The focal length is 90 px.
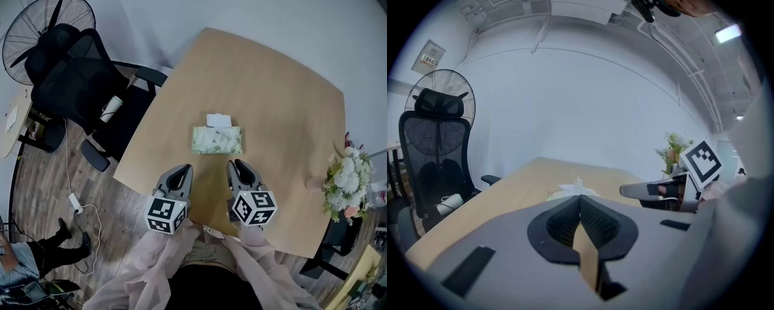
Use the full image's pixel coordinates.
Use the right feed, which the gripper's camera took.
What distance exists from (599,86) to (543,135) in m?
0.818

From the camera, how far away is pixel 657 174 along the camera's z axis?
1.144 m

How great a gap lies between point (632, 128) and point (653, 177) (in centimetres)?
84.1

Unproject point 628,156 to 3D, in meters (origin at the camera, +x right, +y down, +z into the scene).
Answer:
(0.593, 0.037, 1.020)

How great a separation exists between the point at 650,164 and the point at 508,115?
6.182 feet

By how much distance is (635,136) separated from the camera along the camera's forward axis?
100.3 cm

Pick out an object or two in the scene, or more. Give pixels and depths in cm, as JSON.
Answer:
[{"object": "pack", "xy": [567, 192], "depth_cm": 23.6}]

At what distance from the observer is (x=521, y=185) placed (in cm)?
31.2

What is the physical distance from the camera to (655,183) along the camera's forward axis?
0.432ft

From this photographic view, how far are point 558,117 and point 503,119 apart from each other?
2.018 ft

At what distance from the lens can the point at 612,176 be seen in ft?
2.272

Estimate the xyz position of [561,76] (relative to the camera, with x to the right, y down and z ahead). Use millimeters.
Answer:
(-200, -835, 809)

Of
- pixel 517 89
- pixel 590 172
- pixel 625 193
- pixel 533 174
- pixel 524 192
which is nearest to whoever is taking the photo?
pixel 625 193

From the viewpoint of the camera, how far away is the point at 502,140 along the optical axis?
80.5 cm

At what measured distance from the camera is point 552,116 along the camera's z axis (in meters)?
0.854

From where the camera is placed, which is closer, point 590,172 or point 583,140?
point 590,172

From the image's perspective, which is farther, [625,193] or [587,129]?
[587,129]

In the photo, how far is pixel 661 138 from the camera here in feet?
3.548
